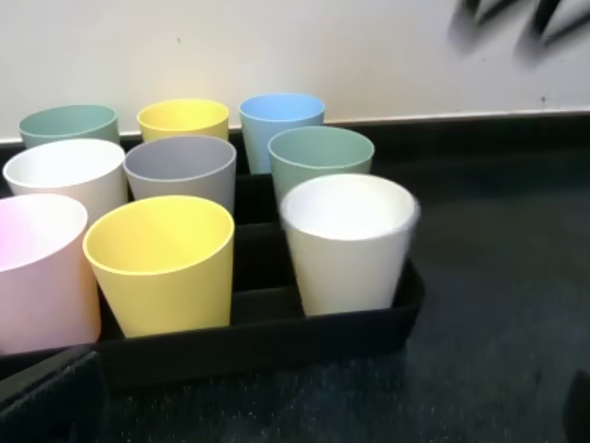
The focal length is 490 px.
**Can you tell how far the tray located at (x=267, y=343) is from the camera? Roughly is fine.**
27 centimeters

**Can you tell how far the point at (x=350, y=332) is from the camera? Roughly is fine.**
28 centimeters

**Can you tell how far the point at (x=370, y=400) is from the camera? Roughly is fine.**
27 centimeters

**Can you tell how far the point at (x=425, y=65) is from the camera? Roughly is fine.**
49 centimeters

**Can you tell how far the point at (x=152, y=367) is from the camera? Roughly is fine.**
27 centimeters

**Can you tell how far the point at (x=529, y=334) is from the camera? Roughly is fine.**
31 centimeters

